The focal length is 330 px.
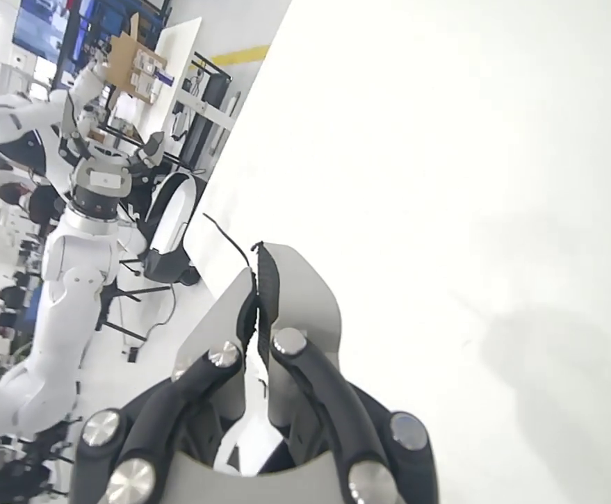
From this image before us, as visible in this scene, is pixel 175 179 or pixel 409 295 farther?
pixel 175 179

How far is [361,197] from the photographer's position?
35.3 centimetres

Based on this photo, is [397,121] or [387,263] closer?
[387,263]

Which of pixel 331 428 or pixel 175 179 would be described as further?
pixel 175 179

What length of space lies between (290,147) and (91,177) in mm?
284

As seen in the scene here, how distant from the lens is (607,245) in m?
0.212

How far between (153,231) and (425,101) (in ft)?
6.248

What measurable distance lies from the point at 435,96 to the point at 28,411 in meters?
0.756

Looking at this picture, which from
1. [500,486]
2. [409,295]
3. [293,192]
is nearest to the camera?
[500,486]

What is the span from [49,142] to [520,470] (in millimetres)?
1842

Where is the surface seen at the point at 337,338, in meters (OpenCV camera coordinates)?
(0.010, 0.026, 0.096)

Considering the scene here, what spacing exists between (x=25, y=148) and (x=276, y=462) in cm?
164.0

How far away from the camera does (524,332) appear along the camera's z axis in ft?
0.733

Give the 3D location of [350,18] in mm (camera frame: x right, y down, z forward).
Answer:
(57, -312, 456)

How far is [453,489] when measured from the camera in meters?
0.218

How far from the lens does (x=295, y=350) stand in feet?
0.270

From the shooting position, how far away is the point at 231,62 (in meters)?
2.459

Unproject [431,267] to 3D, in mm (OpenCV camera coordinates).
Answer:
(103, 15, 278)

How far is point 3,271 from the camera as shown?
4.135 meters

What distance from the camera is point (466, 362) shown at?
9.40 inches

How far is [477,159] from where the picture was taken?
27.9 cm

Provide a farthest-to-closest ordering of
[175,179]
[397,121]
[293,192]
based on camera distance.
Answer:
[175,179] → [293,192] → [397,121]

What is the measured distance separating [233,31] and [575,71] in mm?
2967
